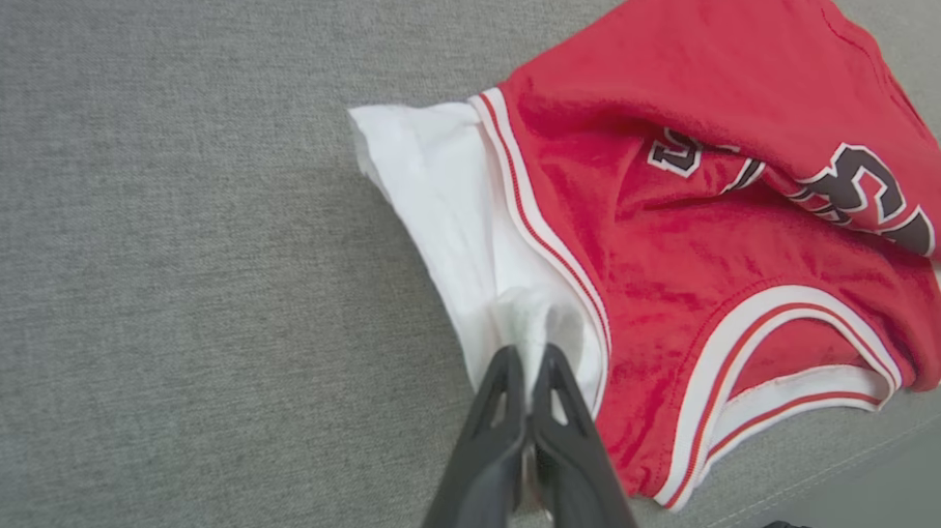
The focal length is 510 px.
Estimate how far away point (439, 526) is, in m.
0.065
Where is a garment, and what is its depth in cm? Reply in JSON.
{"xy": [633, 200], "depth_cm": 21.0}
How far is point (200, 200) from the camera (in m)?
0.157
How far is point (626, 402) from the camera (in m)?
0.201
